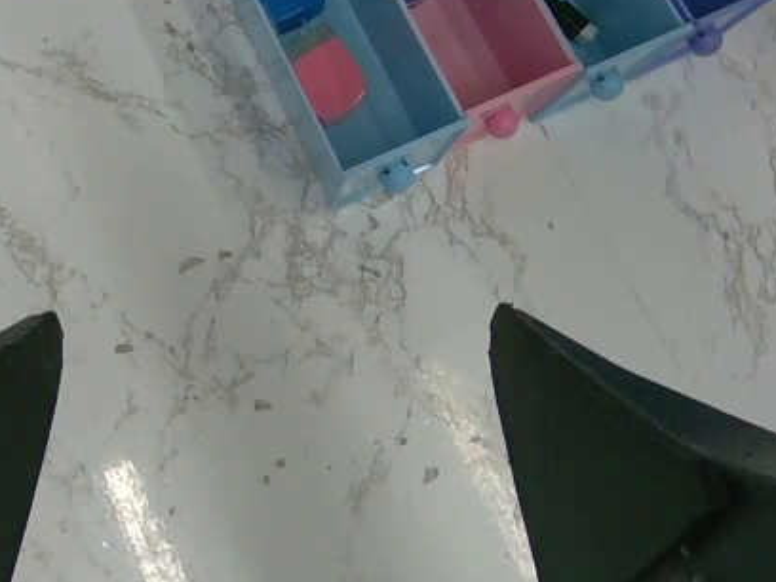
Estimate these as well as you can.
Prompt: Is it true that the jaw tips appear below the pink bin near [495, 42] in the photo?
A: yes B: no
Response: A

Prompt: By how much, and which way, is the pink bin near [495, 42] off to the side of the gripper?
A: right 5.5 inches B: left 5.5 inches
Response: A

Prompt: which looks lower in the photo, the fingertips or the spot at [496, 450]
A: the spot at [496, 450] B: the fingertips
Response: A

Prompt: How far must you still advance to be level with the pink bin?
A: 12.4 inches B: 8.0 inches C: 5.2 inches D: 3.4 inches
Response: A

